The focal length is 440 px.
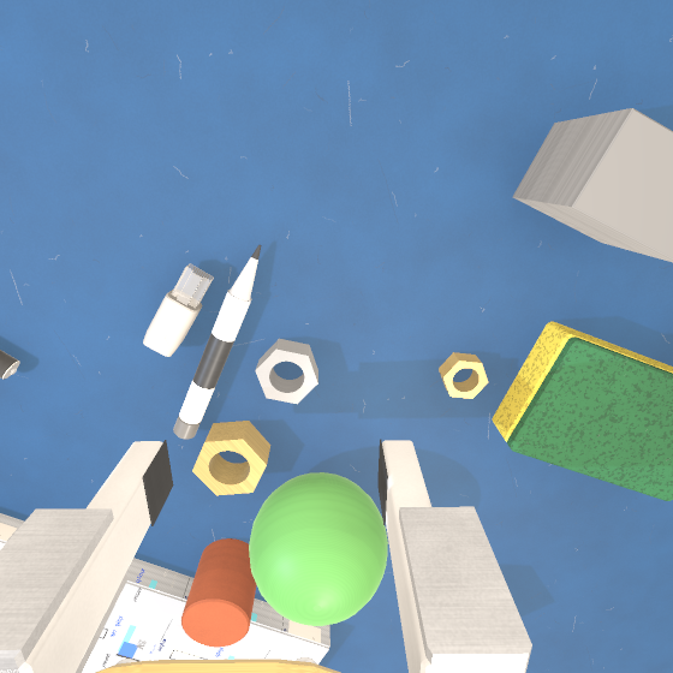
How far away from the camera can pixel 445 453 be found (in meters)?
0.237

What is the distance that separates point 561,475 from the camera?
244mm

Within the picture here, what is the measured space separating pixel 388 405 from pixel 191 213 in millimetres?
131

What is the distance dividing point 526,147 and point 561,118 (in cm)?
1.7

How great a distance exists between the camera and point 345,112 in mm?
177

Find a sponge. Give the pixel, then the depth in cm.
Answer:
(593, 411), 19.8 cm

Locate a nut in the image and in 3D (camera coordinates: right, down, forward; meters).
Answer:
(225,470), at (-0.058, 0.070, 0.229)

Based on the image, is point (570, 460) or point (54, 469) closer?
point (570, 460)

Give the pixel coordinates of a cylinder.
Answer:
(220, 595)

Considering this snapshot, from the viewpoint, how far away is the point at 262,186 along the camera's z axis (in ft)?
0.613

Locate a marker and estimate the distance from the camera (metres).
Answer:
(216, 350), 0.201 metres

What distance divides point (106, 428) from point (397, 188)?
18.6 centimetres

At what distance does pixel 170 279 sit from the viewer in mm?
200

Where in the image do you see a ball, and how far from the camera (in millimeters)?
(319, 549), 183 millimeters

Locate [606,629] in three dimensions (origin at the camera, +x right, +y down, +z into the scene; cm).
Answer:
(17.7, 19.2, 28.9)

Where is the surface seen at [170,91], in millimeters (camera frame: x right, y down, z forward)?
(-65, -96, 173)

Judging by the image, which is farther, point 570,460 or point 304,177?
point 570,460

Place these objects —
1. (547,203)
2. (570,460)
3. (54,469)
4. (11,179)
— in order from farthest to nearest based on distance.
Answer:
1. (54,469)
2. (570,460)
3. (11,179)
4. (547,203)

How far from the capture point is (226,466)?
23.2cm

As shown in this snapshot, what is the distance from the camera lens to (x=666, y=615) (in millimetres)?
286

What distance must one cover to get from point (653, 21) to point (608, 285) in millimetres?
103

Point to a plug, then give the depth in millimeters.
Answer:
(178, 311), 191 millimeters

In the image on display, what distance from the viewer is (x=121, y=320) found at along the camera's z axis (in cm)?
20.7
